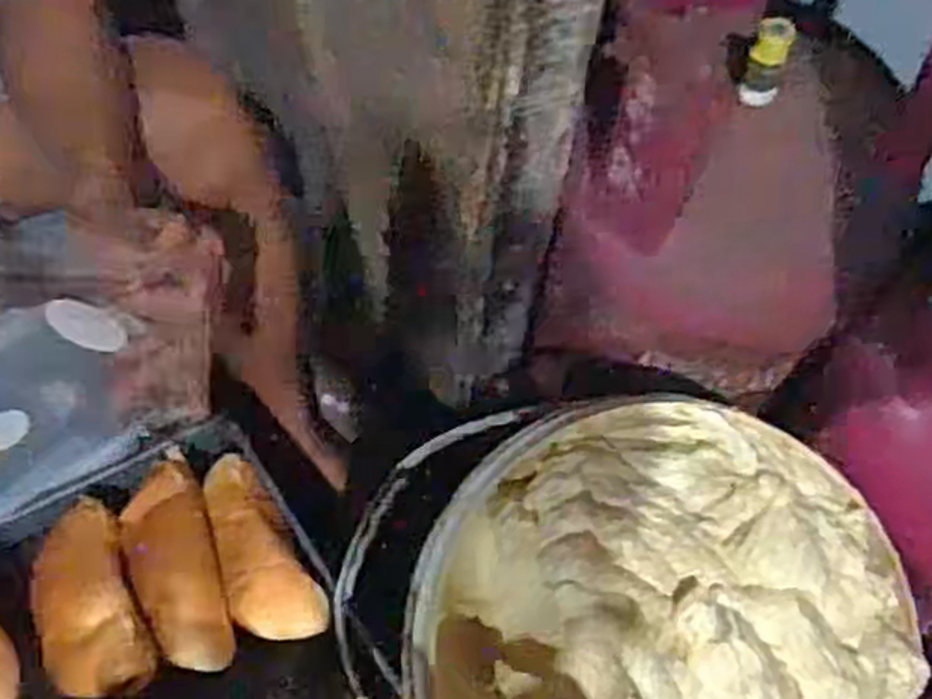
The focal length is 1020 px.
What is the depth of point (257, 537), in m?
0.689
